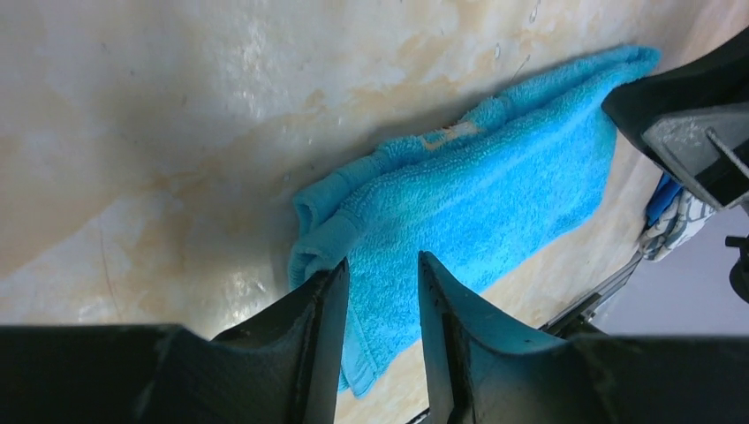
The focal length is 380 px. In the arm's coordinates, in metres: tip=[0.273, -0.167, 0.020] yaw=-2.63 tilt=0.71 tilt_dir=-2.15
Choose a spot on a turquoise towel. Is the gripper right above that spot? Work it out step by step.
Turquoise towel: at (469, 192)
Going straight down, the gripper lands at: (373, 254)
Gap right in the picture ~ 0.053 m
Gap up in the picture ~ 0.012 m
Picture right, in the arm's axes = (cos(yaw), sin(yaw)) = (cos(-2.63), sin(-2.63)) = (-0.872, -0.490)
Picture up, in the arm's axes = (-sin(yaw), cos(yaw)) = (0.490, -0.872)
Move = gap right * picture right + gap up * picture up = 0.053 * (-0.872, -0.490) + 0.012 * (0.490, -0.872) = (-0.040, -0.036) m
Goal = tip + move = (0.273, -0.167) + (-0.040, -0.036) = (0.233, -0.203) m
Distance to move = sqrt((-0.040)**2 + (-0.036)**2) = 0.054 m
Lined up (within 0.02 m)? 0.054 >= 0.02, so no
